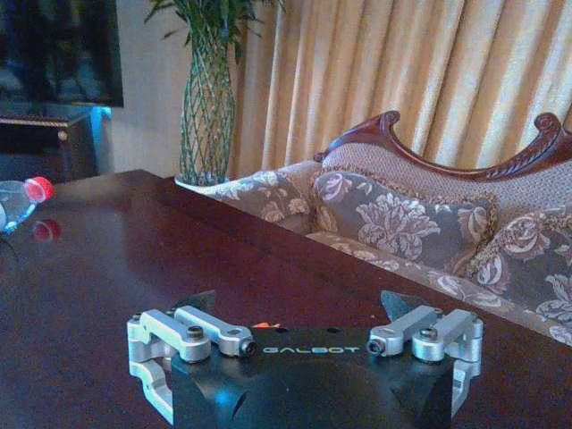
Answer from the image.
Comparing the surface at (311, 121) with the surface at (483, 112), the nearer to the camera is the surface at (483, 112).
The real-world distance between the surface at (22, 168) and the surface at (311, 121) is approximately 1.77 m.
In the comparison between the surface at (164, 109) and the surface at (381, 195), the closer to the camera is the surface at (381, 195).
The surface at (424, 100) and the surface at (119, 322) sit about 1.97 m from each other.
